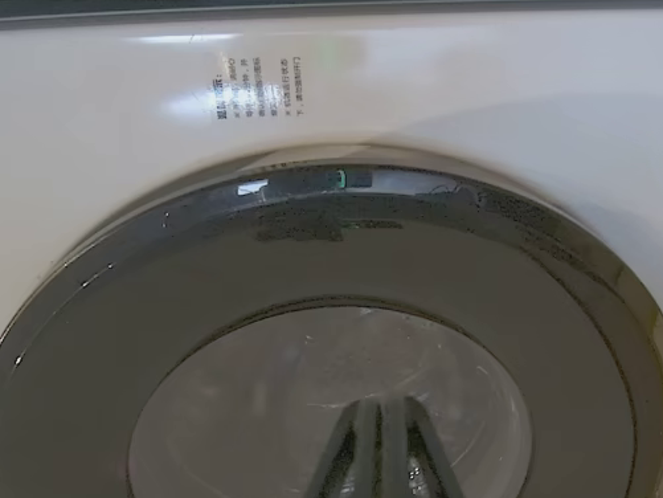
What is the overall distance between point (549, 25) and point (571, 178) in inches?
3.41

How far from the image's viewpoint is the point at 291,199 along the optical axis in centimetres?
32.8

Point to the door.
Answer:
(324, 415)

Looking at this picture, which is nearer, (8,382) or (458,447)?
(8,382)

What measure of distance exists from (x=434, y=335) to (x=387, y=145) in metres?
0.134

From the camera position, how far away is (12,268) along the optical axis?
0.379 m

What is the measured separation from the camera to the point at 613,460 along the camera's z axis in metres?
0.428

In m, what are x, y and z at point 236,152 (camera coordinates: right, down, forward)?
(-0.051, -0.051, 0.362)

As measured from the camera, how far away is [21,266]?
0.379 m

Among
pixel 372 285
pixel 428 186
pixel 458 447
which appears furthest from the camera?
pixel 458 447

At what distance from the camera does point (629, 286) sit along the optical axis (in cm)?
35.7

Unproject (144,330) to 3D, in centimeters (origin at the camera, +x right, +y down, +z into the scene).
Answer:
(-10.7, 4.8, 37.6)

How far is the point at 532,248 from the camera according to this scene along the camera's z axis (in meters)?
0.345

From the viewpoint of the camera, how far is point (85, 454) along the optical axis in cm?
41.4

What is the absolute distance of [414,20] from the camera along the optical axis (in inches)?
13.35

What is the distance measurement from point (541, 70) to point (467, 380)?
212 millimetres

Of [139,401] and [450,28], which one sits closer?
[450,28]

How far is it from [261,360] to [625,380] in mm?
239
